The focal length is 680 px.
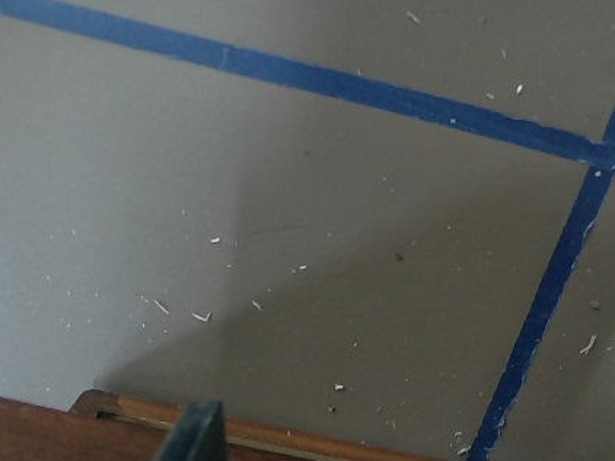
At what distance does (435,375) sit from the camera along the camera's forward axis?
29.0 centimetres

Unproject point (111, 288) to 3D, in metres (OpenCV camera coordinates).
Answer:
(-0.082, 0.024, 0.299)

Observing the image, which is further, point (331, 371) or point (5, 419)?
point (331, 371)

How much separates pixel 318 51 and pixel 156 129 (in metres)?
0.069

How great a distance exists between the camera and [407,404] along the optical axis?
11.80 inches

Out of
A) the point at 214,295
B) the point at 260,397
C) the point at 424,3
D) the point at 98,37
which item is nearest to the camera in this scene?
the point at 424,3

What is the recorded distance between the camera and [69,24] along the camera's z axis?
0.251m

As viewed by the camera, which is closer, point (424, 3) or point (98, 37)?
point (424, 3)

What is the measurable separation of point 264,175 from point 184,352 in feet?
0.310

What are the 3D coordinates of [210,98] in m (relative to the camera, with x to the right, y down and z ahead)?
(-0.035, -0.048, 0.254)

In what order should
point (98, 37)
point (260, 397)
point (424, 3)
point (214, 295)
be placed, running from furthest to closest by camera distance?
point (260, 397) → point (214, 295) → point (98, 37) → point (424, 3)

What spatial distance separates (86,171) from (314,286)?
0.100 metres

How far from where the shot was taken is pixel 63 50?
25.6 centimetres

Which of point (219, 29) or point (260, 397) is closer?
point (219, 29)

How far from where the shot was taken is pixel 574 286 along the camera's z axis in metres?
0.261

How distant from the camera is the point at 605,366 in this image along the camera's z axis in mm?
274

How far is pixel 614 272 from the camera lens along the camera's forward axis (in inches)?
10.04

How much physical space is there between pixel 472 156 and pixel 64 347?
0.200 meters

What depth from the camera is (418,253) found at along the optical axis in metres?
0.266

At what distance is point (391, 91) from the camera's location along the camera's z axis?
9.46 inches

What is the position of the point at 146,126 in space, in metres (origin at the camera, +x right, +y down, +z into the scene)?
(-0.060, -0.039, 0.263)

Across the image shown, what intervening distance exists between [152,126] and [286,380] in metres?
0.123

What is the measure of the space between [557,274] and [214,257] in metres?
0.138
